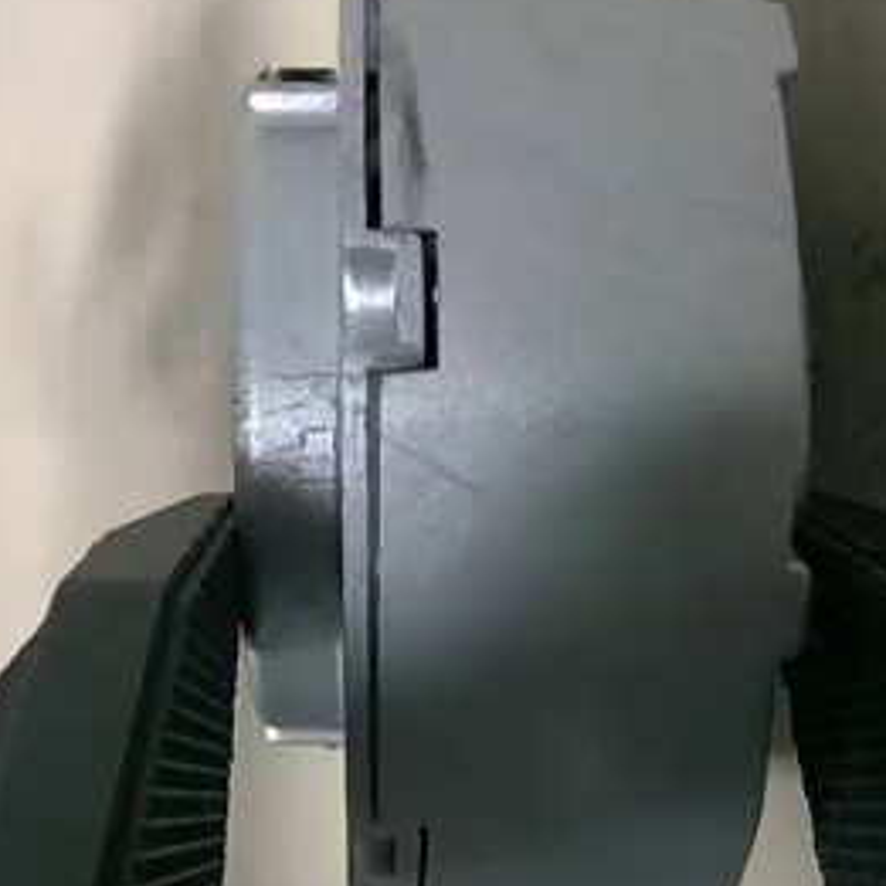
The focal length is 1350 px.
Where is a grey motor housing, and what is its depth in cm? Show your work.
Position in the image: (524, 375)
Opposite edges: (239, 410), (802, 410)
Size in the image = 802 - 239 = 563 px
Real size: about 3.6 cm
Depth = focal length * real size / size in the image = 1350 * 3.6 / 563 = 8.6 cm
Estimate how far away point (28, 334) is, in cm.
40.7
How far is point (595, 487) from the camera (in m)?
0.079
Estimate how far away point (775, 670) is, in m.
0.082
